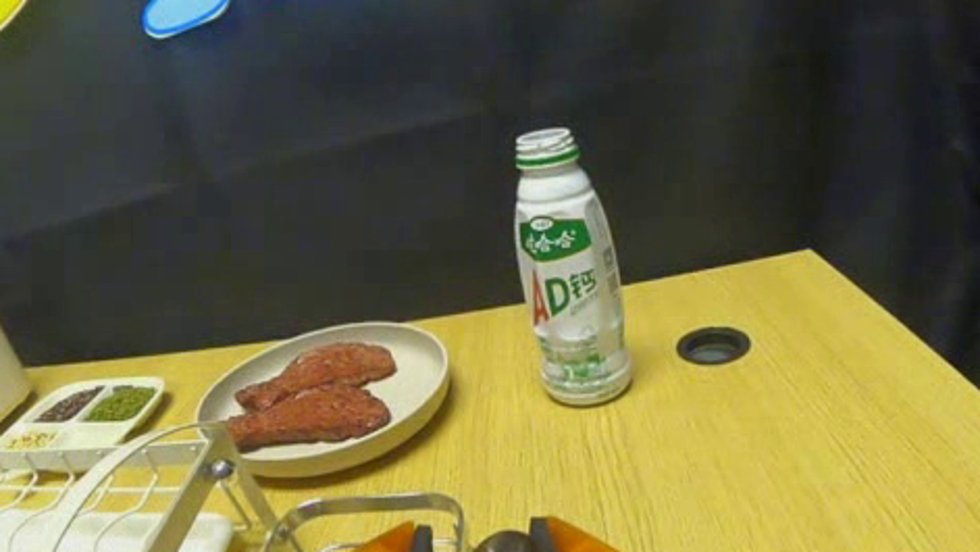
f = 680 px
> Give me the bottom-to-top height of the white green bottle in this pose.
192 mm.
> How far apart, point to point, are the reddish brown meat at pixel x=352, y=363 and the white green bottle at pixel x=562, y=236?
232 mm.
